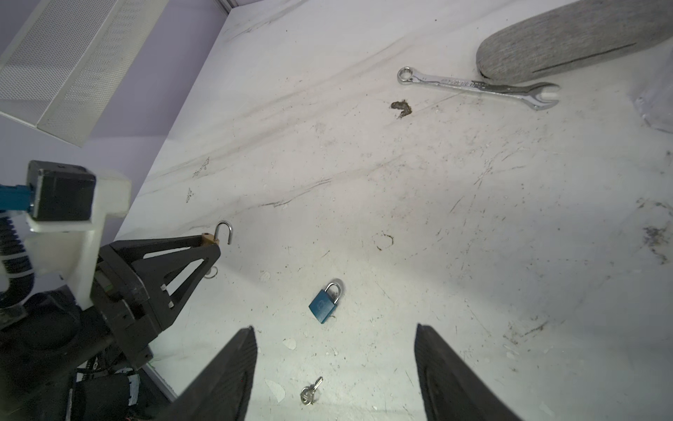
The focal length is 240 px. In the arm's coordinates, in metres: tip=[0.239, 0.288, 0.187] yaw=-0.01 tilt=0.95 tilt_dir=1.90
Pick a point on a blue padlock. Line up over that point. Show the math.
Blue padlock: pixel (321, 306)
Spot straight below the gripper: (403, 322)
Gap right in the image ≈ -0.085 m
Gap up in the image ≈ 0.015 m
Image right, in the arm's axes = (cos(yaw), sin(yaw)) = (cos(-0.01), sin(-0.01)) = (1.000, -0.010)
Image up, in the arm's axes = (-sin(yaw), cos(yaw)) = (0.010, 1.000)
Move = gap right × image right + gap up × image up = -0.085 × (1.000, -0.010) + 0.015 × (0.010, 1.000) = (-0.085, 0.016) m
Goal = tip + move = (0.239, 0.288) + (-0.085, 0.016) = (0.154, 0.304) m
Distance to move = √((-0.085)² + 0.016²) = 0.086 m
Lined up before the move (within 0.02 m)? 0.086 ≥ 0.02, so no
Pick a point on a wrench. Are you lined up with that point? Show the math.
Wrench: pixel (529, 94)
Spot straight below the gripper: (403, 322)
Gap right in the image ≈ 0.160 m
Gap up in the image ≈ 0.208 m
Image right, in the arm's axes = (cos(yaw), sin(yaw)) = (cos(-0.01), sin(-0.01)) = (1.000, -0.010)
Image up, in the arm's axes = (-sin(yaw), cos(yaw)) = (0.010, 1.000)
Move = gap right × image right + gap up × image up = 0.160 × (1.000, -0.010) + 0.208 × (0.010, 1.000) = (0.162, 0.206) m
Goal = tip + move = (0.239, 0.288) + (0.162, 0.206) = (0.401, 0.494) m
Distance to move = √(0.162² + 0.206²) = 0.262 m
Lined up (within 0.02 m)? 0.262 ≥ 0.02, so no
